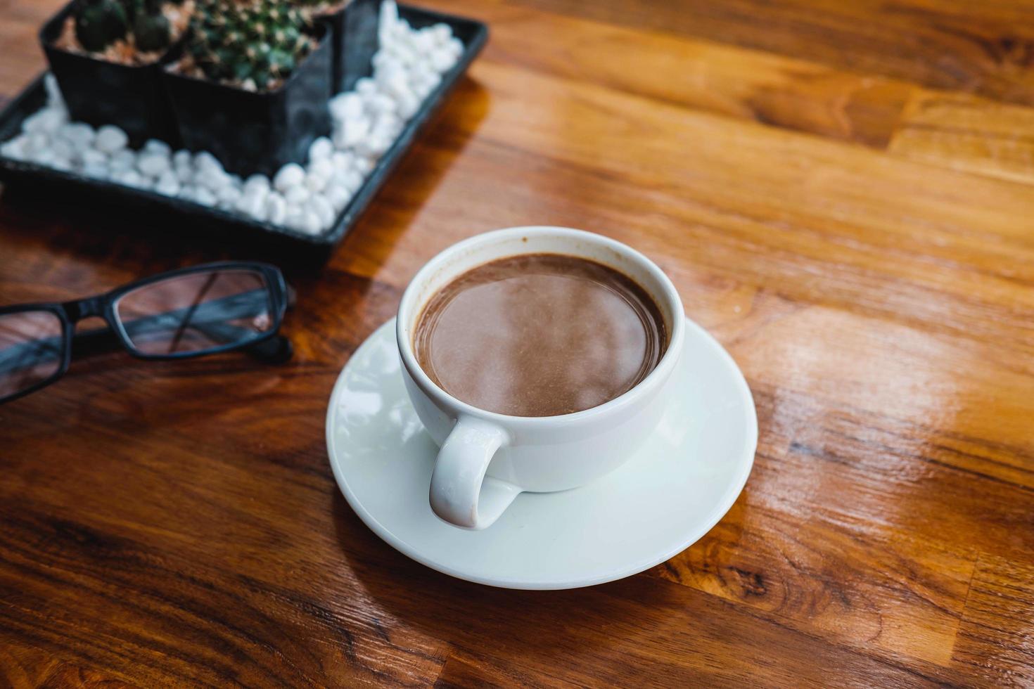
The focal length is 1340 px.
How far apart, point to point, are the spot at 411,36 and the black plant pot @ 254,116? (in millimetres)
Answer:
139
Which is farther from the spot the photo was taken from, the black plant pot @ 254,116 or the spot at 411,36?
Answer:
spot at 411,36
Depth reading at the white saucer? (in millimetres)
Answer:
428
How far from the camera would you say the white coffee cup is? (in millimetres)
Answer:
403
